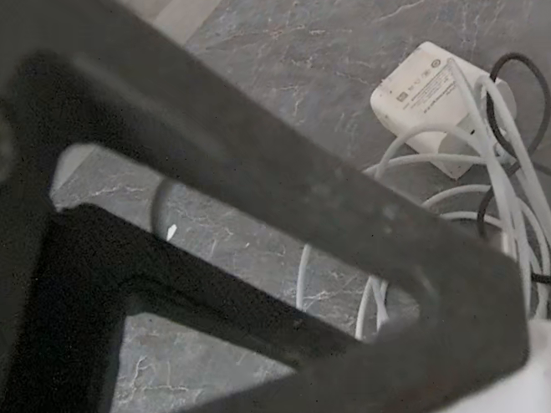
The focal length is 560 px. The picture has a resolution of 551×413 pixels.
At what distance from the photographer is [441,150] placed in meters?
0.251

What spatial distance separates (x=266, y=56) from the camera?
0.417 m

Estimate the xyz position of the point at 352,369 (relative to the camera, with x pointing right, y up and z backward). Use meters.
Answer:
(0.009, -0.017, -0.063)

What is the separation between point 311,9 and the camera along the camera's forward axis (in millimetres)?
420

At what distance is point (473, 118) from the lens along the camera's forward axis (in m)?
0.227

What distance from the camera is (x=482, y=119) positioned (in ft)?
0.722

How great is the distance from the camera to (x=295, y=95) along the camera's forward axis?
36.9 centimetres

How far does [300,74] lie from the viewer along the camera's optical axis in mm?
379

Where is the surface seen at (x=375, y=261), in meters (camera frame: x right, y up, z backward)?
(0.013, -0.006, -0.070)

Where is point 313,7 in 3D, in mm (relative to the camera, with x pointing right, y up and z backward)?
(30, 136, -420)

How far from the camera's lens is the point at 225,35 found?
47.0cm

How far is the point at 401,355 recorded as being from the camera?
65 millimetres
